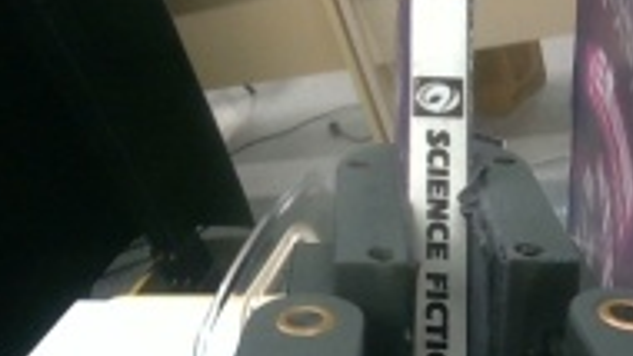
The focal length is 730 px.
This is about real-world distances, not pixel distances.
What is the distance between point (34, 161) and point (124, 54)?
12.18 inches

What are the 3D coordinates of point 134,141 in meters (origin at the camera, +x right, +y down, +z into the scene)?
(-0.393, -0.081, 1.605)

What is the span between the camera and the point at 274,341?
6.7 cm

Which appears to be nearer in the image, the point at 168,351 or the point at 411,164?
the point at 411,164

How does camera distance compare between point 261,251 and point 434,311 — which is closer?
point 434,311

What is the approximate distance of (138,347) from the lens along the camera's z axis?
57.0cm

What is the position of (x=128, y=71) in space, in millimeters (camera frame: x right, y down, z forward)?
(-386, -221, 1514)

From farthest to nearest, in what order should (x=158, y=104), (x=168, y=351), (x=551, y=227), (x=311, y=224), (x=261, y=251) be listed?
(x=158, y=104) → (x=168, y=351) → (x=311, y=224) → (x=261, y=251) → (x=551, y=227)

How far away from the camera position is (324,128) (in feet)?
7.527

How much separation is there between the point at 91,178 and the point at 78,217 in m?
0.097

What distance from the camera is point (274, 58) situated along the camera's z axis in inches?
72.41

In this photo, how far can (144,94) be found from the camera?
153.8 centimetres

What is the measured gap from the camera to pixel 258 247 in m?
0.350

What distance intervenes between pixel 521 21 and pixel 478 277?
155.4cm

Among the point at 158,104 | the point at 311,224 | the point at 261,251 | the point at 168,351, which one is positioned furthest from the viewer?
the point at 158,104

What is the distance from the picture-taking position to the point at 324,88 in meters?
2.560

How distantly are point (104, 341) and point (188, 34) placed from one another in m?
1.398

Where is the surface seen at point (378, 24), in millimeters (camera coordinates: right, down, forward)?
(145, -358, 1676)

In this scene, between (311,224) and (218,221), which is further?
(218,221)

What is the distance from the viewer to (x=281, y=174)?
2139mm

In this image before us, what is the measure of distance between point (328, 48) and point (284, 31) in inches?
4.52

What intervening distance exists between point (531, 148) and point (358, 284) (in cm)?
181.3

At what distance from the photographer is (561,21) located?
59.22 inches
